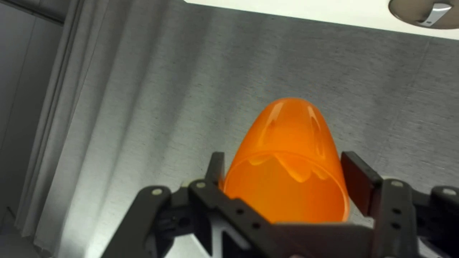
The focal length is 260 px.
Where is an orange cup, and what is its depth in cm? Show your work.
Location: (288, 129)
Opposite edges: (233, 160), (339, 159)
Size in pixels = sqrt((339 - 233)^2 + (160 - 159)^2) = 106 px
Real size ≈ 6.0 cm
Depth = focal length * real size / size in pixels = 260 * 6.0 / 106 = 14.7 cm
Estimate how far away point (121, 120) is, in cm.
151.1
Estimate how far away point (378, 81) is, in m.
0.87
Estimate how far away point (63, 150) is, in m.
1.76
